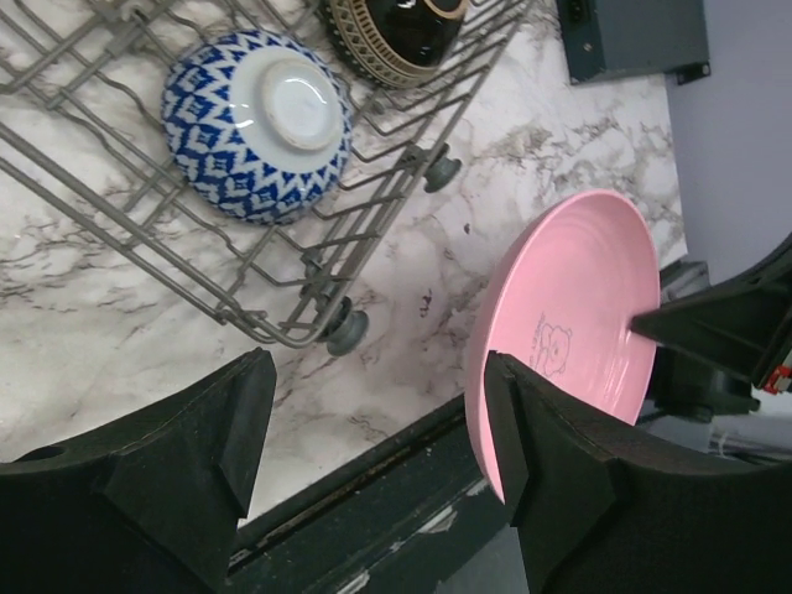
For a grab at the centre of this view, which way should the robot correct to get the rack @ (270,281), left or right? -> left
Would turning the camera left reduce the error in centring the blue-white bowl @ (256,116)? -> yes
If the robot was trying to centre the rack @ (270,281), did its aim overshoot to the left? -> no
